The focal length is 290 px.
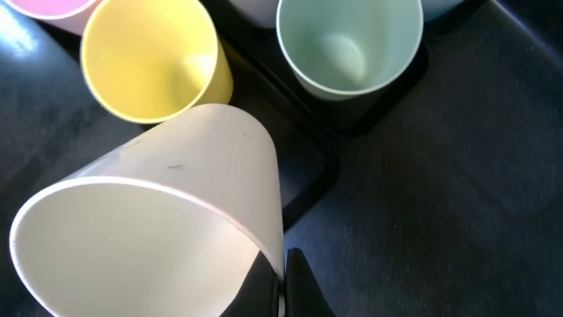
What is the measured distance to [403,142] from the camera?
0.224m

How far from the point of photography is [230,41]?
229mm

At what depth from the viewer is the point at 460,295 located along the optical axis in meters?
0.228

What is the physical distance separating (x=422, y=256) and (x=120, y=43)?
0.257 meters

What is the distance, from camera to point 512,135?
22.0cm

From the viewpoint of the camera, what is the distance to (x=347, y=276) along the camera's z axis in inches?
9.11

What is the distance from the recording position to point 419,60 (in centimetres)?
22.2

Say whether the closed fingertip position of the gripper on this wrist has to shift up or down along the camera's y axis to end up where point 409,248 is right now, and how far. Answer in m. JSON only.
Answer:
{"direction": "down", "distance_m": 0.035}

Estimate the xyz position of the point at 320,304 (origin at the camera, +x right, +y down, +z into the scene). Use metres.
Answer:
(0.009, 0.032, 0.064)

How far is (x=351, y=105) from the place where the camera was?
0.742 feet

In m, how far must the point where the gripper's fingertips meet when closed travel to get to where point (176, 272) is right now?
0.043

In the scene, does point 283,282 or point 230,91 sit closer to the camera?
point 283,282

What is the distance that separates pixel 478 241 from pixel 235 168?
22.7 centimetres

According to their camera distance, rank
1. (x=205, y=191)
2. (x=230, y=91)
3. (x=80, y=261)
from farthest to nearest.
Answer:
(x=230, y=91), (x=80, y=261), (x=205, y=191)

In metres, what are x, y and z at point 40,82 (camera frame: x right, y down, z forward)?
(-0.204, -0.067, 0.243)

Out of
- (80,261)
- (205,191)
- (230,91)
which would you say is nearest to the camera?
(205,191)

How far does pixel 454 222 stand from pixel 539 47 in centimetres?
14.6

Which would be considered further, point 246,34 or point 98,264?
point 246,34

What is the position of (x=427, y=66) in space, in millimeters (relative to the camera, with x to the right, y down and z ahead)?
(113, -73, 221)

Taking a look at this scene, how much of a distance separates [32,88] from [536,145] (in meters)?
0.410

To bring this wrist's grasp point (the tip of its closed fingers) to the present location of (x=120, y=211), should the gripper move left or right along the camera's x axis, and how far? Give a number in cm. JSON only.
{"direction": "left", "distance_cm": 5.7}

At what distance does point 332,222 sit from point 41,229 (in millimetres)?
188

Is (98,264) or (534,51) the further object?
(534,51)

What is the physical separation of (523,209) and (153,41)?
296 mm

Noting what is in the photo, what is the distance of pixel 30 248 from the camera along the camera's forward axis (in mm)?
77

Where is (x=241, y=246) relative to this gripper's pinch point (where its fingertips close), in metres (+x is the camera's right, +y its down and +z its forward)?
(-0.017, 0.001, 0.024)

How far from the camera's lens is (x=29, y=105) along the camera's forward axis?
0.244m
